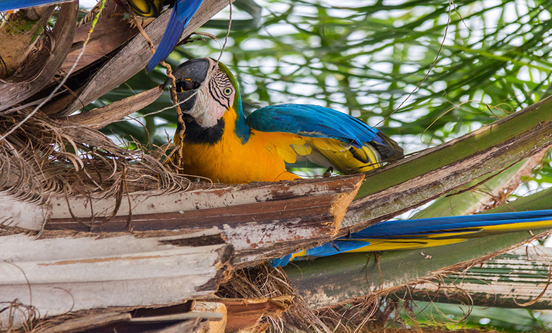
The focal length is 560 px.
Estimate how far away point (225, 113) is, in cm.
86.7
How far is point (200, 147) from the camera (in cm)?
86.3
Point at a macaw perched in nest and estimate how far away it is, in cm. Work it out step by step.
Position in the image: (264, 132)
Opposite edges: (184, 116), (401, 155)
Size in the image = √((401 − 184)² + (155 − 116)²) = 220 px
Real size ≈ 34.0 cm
Depth = focal length × real size / size in the image = 560 × 34.0 / 220 = 86.5 cm
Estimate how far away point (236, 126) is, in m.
0.881
